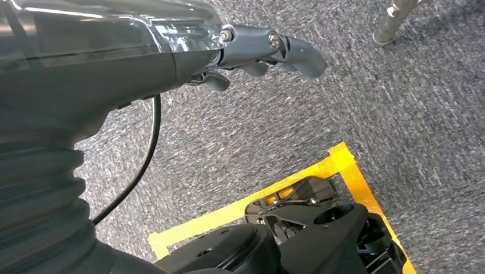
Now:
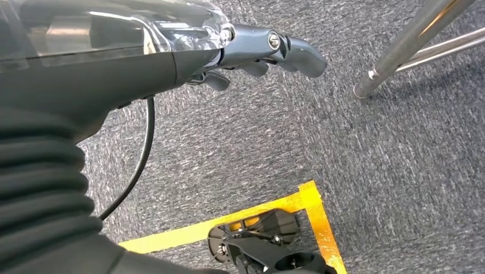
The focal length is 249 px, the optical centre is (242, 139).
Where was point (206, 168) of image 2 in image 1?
[231, 148]
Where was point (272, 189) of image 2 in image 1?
[301, 157]
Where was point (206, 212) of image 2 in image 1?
[239, 191]
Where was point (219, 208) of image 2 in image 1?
[251, 185]
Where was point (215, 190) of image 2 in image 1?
[245, 168]
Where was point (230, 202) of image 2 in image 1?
[261, 178]
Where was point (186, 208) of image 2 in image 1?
[219, 189]
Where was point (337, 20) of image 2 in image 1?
out of view
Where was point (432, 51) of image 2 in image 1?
out of view
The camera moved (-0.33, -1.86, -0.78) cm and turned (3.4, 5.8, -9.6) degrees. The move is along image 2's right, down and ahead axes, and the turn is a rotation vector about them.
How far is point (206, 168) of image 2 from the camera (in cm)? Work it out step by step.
Same point in image 1: (231, 148)
Lens distortion: small
With the camera's turn undone = (231, 148) rotated by (-3.4, -5.8, 9.6) degrees = (203, 159)
Disparity in y = 159 − 168 = -9 px, too small to triangulate
Depth ≈ 47.2 cm
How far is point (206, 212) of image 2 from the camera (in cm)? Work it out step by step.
Same point in image 1: (239, 191)
Lens distortion: small
With the camera's turn undone = (239, 191) rotated by (-3.4, -5.8, 9.6) degrees = (203, 204)
Disparity in y = 204 − 212 = -8 px, too small to triangulate
Depth ≈ 46.2 cm
